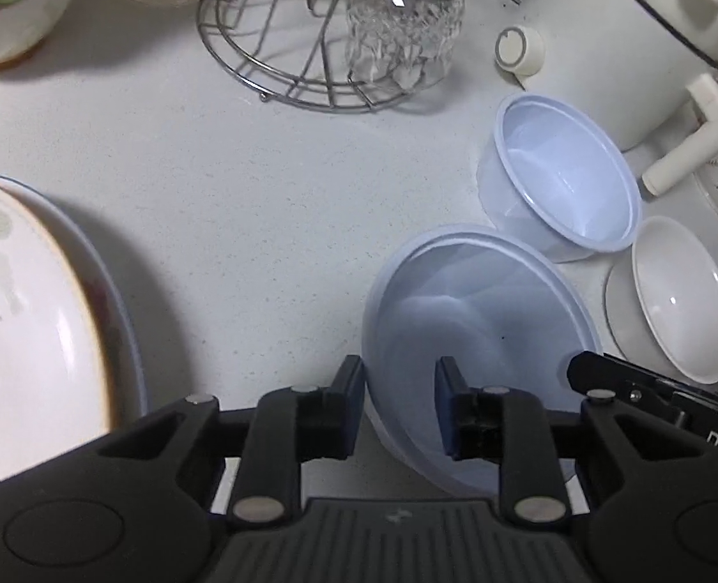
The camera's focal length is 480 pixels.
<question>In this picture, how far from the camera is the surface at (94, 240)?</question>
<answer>20.3 centimeters</answer>
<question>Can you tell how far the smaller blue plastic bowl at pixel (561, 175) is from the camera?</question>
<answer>32.4 centimeters</answer>
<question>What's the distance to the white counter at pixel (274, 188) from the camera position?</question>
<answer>24.6 centimeters</answer>
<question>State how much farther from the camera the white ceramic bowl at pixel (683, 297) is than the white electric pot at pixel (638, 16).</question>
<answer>5.9 centimeters</answer>
